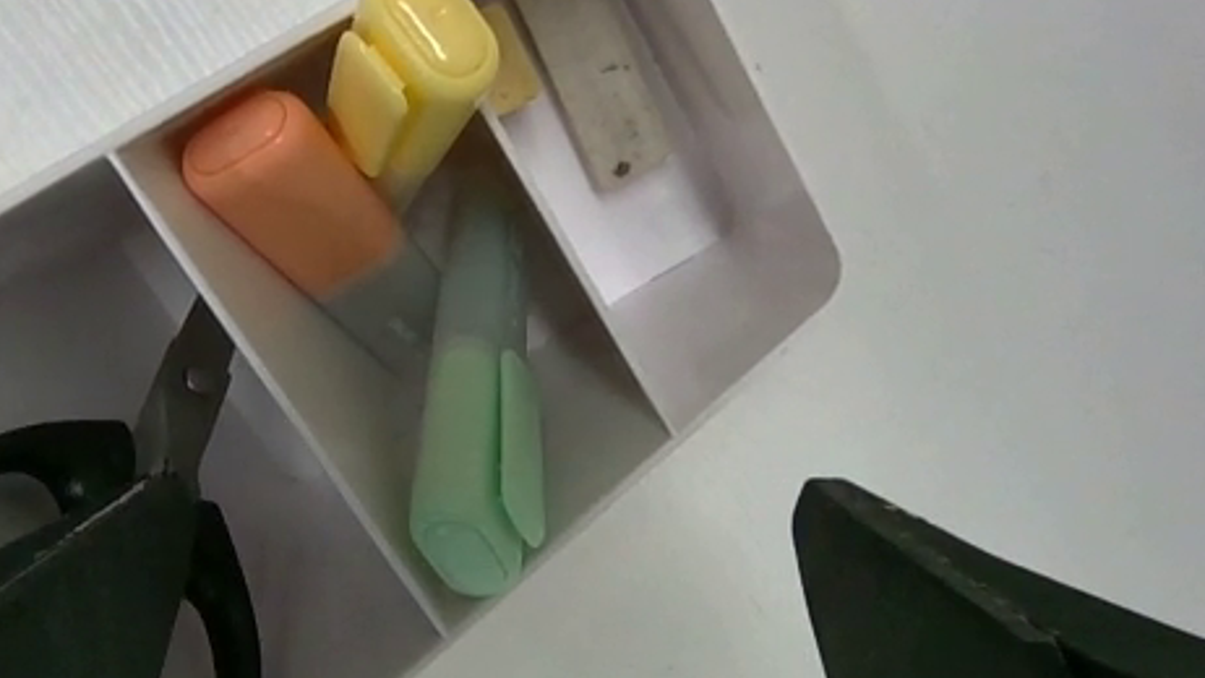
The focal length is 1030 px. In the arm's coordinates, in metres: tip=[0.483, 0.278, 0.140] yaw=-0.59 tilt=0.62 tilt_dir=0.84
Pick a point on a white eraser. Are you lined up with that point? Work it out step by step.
White eraser: pixel (588, 71)
Where the gripper would land if lowered straight down: (476, 445)
Offset right in the picture ≈ 0.033 m
Offset up in the picture ≈ 0.062 m
Picture right, in the arm's axes = (cos(yaw), sin(yaw)) = (cos(-0.59), sin(-0.59)) = (0.831, -0.556)
Picture up, in the arm's axes = (-sin(yaw), cos(yaw)) = (0.556, 0.831)
Move = offset right × picture right + offset up × picture up = 0.033 × (0.831, -0.556) + 0.062 × (0.556, 0.831) = (0.062, 0.033) m
New position = tip + move = (0.483, 0.278) + (0.062, 0.033) = (0.545, 0.311) m
Distance to move = √(0.062² + 0.033²) = 0.070 m
Lined up (within 0.02 m)? 0.070 ≥ 0.02, so no
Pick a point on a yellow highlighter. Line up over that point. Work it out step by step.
Yellow highlighter: pixel (405, 58)
Where the gripper would land if lowered straight down: (476, 445)
Offset right in the picture ≈ -0.010 m
Offset up in the picture ≈ 0.062 m
Picture right, in the arm's axes = (cos(yaw), sin(yaw)) = (cos(-0.59), sin(-0.59)) = (0.831, -0.556)
Picture up, in the arm's axes = (-sin(yaw), cos(yaw)) = (0.556, 0.831)
Move = offset right × picture right + offset up × picture up = -0.010 × (0.831, -0.556) + 0.062 × (0.556, 0.831) = (0.026, 0.057) m
New position = tip + move = (0.483, 0.278) + (0.026, 0.057) = (0.509, 0.335) m
Distance to move = √(0.026² + 0.057²) = 0.063 m
Already lined up (within 0.02 m)? 0.063 ≥ 0.02, so no
